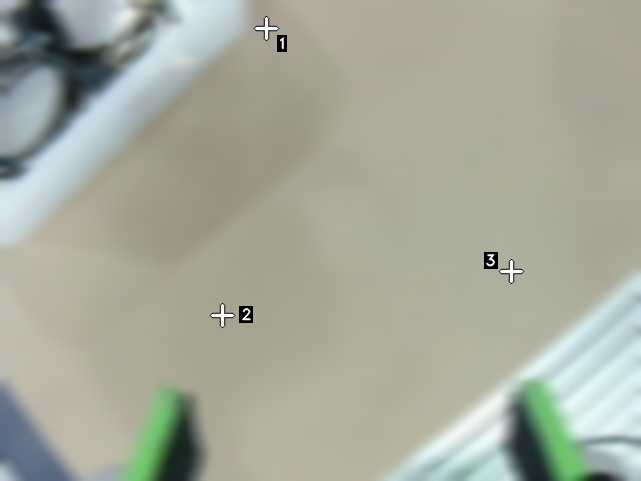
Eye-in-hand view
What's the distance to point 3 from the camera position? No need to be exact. 43 centimeters
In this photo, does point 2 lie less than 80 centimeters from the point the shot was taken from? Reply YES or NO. YES
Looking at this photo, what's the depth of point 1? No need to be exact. 45 centimeters
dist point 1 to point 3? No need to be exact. 28 centimeters
